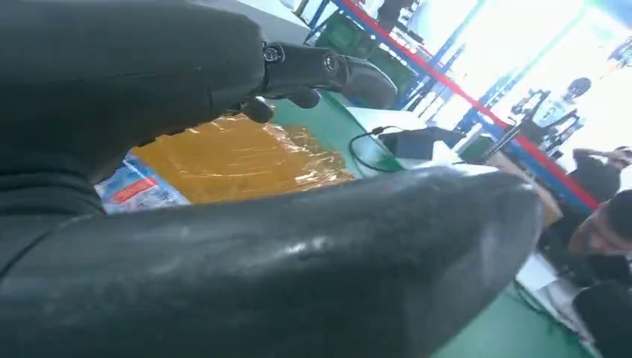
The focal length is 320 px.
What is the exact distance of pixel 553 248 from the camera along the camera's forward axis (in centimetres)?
92.1

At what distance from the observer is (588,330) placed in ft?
2.25
